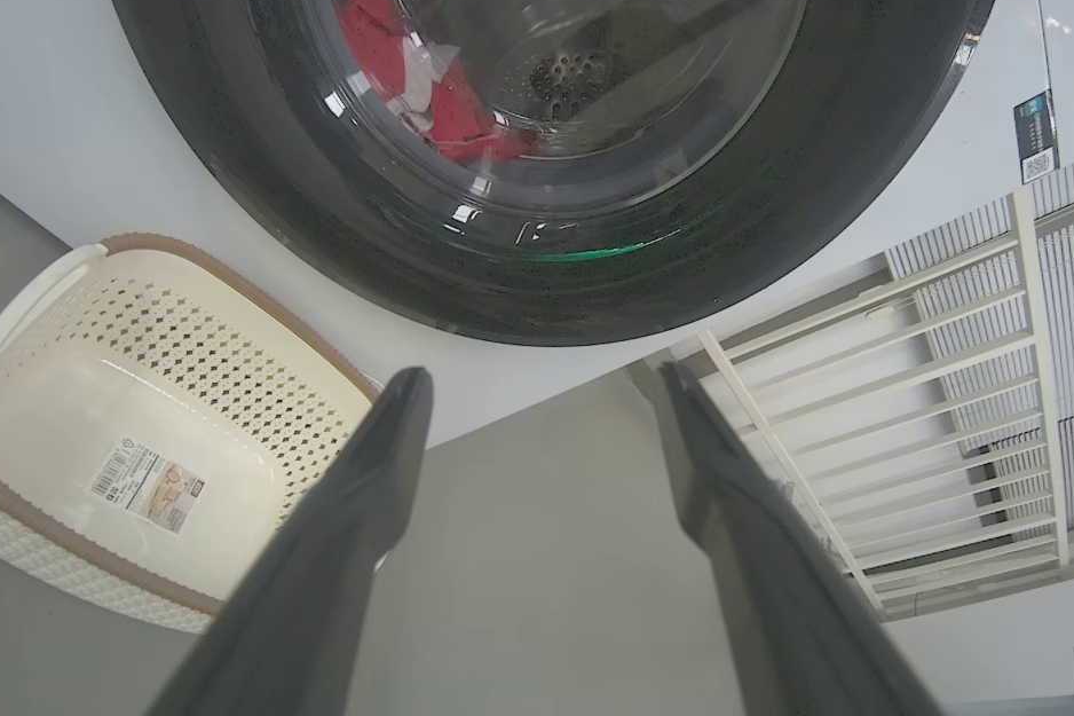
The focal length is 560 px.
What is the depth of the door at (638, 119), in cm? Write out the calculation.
Physical size ≈ 46.8 cm
Edges: (172, 119), (937, 119)
Size in pixels = 937 - 172 = 765 px
Distance from the camera = focal length · physical size / size in pixels = 560 · 46.8 / 765 = 34.3 cm
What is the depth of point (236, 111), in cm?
35.0
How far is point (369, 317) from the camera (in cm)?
50.6
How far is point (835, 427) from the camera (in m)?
1.794
